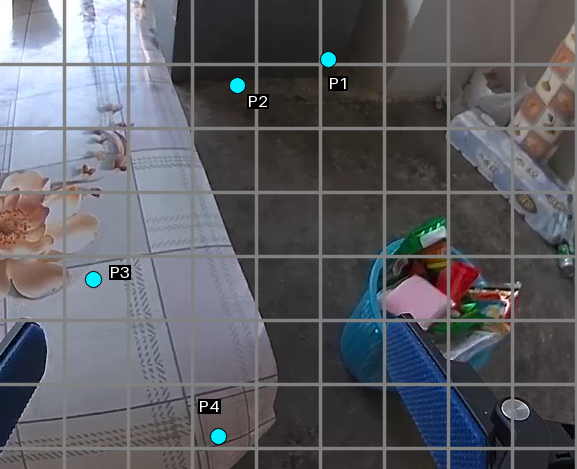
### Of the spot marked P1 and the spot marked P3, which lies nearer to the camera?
Looks like the spot marked P3.

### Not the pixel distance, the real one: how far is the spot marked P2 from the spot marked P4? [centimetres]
Best guess: 110.8cm.

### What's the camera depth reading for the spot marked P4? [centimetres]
I'd say 22.8cm.

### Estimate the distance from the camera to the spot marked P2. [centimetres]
Maybe 117.8cm.

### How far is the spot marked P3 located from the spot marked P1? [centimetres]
118.6cm

